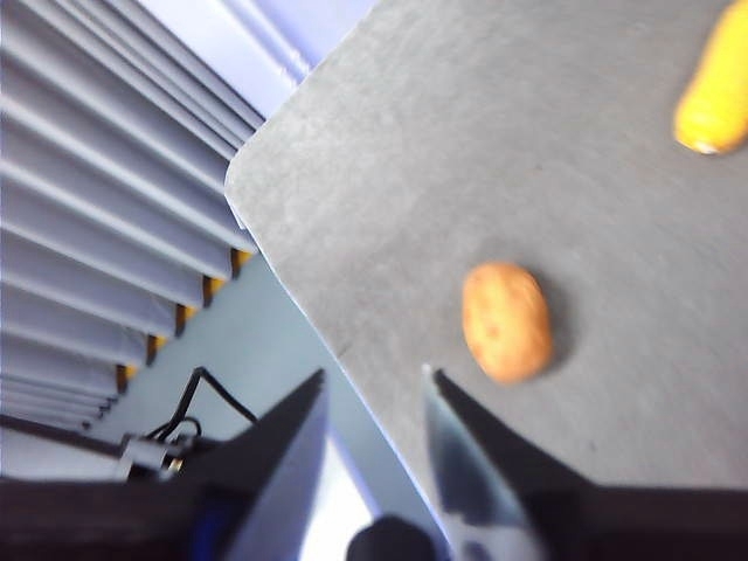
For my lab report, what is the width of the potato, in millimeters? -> 64 mm
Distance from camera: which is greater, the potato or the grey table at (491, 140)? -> the grey table
